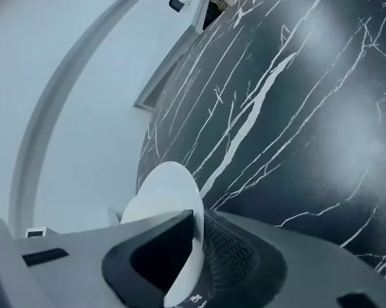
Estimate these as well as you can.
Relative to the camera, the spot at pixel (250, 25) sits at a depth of 21.5 centimeters.
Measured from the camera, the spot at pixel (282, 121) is 14.2 centimeters away.
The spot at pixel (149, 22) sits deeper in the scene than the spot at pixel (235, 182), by 125.8 centimeters.
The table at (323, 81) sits 10.4 centimeters from the camera.
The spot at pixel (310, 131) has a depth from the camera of 11.5 centimeters.
